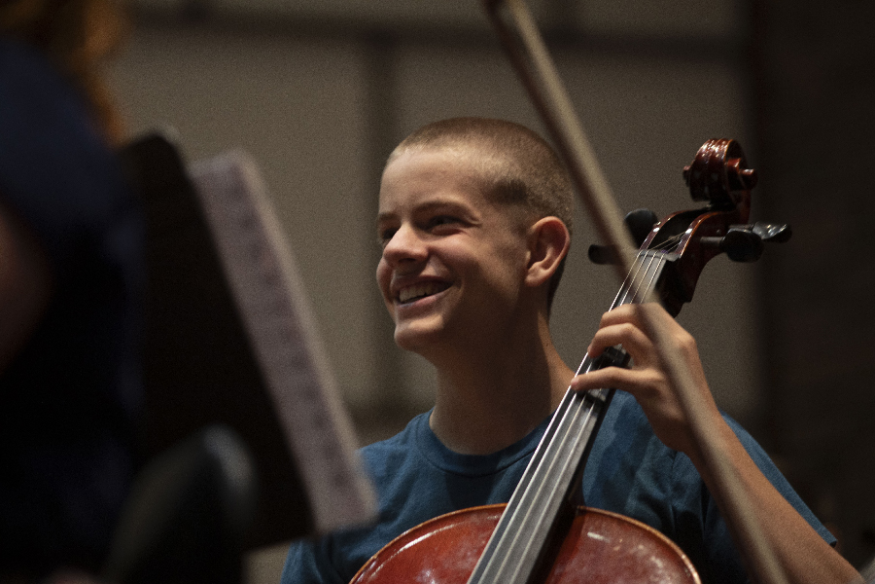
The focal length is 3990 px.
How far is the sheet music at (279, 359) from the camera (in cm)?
285.5
